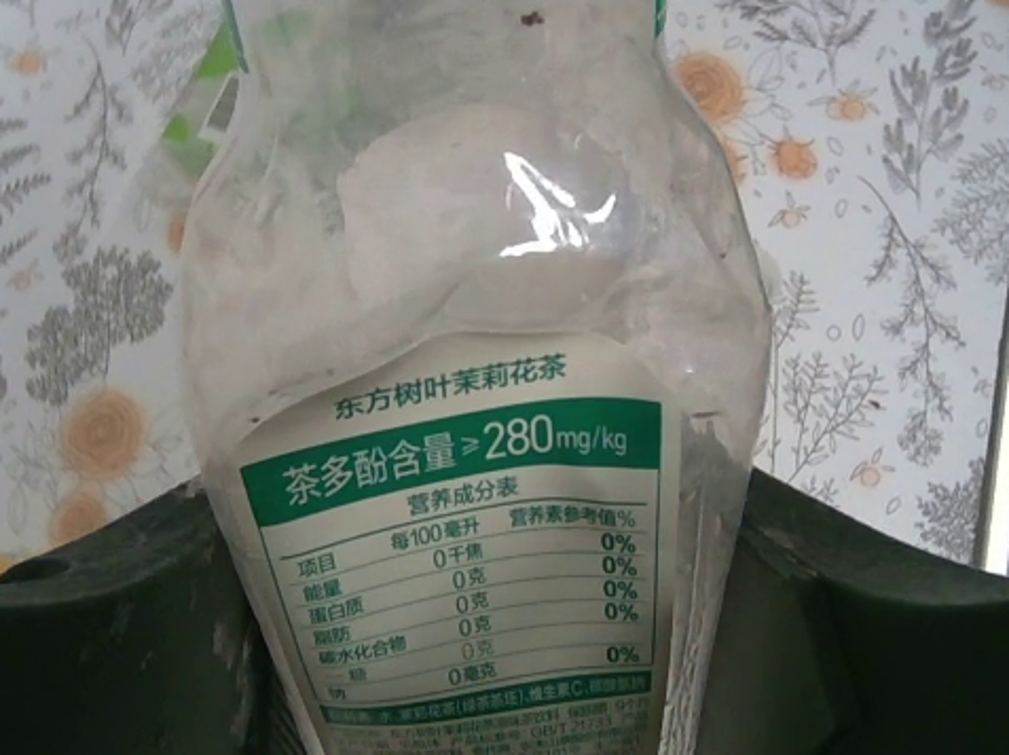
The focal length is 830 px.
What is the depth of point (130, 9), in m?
0.446
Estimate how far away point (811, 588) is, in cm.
6.9
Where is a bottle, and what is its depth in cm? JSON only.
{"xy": [477, 343], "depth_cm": 7.2}
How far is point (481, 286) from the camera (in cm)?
6.9
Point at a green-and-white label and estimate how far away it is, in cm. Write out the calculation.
Location: (466, 506)
Endpoints: (271, 576), (673, 576)
Size in the image = 673 - 271 = 402 px
True size ≈ 4.1 cm
Depth = focal length · true size / size in the image = 830 · 4.1 / 402 = 8.5 cm
